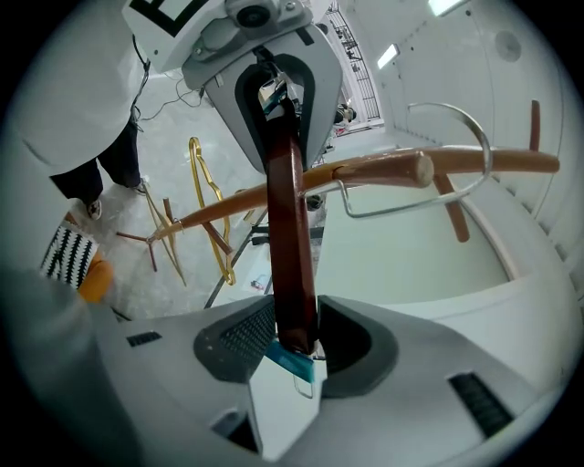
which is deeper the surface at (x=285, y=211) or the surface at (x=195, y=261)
surface at (x=195, y=261)
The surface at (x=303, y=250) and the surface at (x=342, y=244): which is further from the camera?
surface at (x=342, y=244)
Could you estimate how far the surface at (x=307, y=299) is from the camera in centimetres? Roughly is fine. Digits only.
10
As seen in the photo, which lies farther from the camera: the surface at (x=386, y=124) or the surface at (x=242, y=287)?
surface at (x=386, y=124)
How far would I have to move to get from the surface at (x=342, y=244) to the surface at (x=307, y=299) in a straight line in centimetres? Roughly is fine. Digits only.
133
